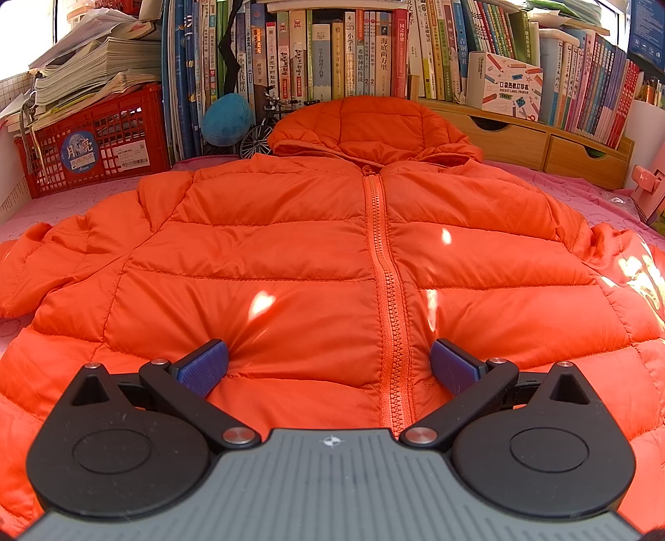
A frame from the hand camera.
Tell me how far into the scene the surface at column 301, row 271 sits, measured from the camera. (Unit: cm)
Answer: approx. 17.0 cm
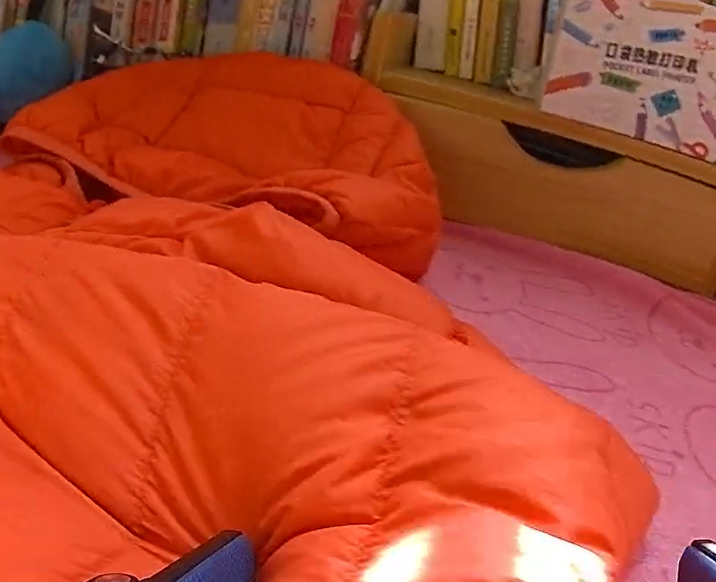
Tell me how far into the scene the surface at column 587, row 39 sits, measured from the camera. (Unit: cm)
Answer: approx. 34.1 cm
